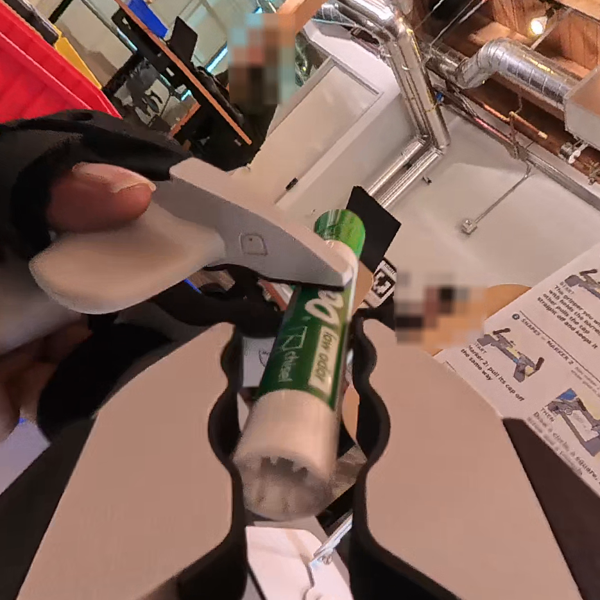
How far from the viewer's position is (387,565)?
0.214 ft

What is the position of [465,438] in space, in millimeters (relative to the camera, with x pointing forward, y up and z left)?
(87, -25, -29)

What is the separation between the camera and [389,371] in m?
0.106

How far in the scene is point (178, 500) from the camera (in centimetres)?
7.4

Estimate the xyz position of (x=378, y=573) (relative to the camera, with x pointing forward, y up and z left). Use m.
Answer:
(0.066, -0.038, -0.011)

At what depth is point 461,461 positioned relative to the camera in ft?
0.268

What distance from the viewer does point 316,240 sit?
5.25 inches

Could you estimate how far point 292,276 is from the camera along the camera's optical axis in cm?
13.6

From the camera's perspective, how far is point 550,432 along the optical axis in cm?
43.1

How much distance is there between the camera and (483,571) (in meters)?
0.063

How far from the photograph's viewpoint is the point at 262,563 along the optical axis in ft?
1.483
